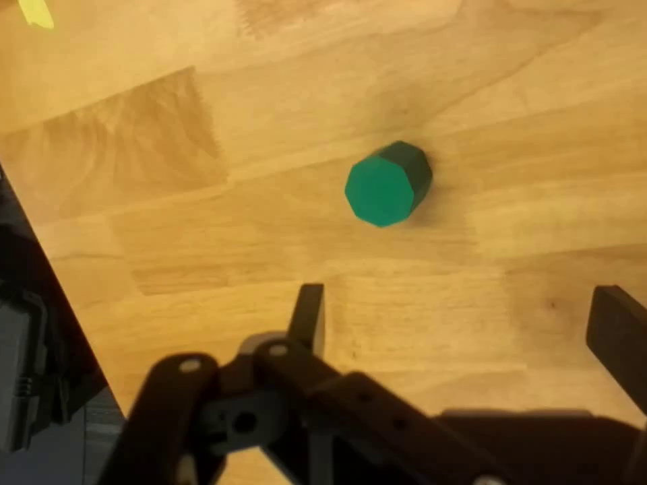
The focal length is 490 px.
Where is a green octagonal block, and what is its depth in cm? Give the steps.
Pixel: (380, 190)
Edges: (350, 203), (431, 166)
Apparent span = sqrt((431 - 350)**2 + (203 - 166)**2) = 89 px
True span ~ 5.1 cm
Distance = focal length * true span / apparent span = 490 * 5.1 / 89 = 28.1 cm
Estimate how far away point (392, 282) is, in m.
0.322
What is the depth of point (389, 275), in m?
0.322
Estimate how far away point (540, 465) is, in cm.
8.3
